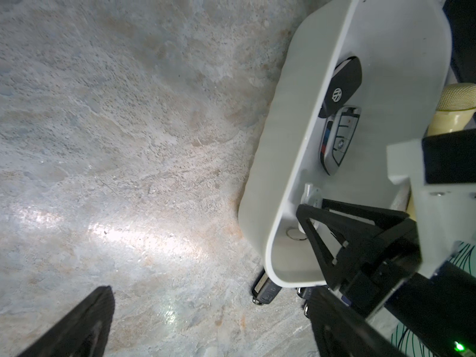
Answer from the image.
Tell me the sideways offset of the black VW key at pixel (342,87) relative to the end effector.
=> Right 0.137 meters
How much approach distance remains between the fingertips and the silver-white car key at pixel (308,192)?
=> About 0.143 meters
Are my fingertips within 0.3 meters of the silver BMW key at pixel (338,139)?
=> Yes
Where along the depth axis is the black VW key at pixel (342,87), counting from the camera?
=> About 0.205 meters
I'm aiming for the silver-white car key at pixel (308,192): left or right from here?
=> Right
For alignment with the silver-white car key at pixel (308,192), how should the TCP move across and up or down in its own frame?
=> Right 0.118 meters, down 0.030 meters
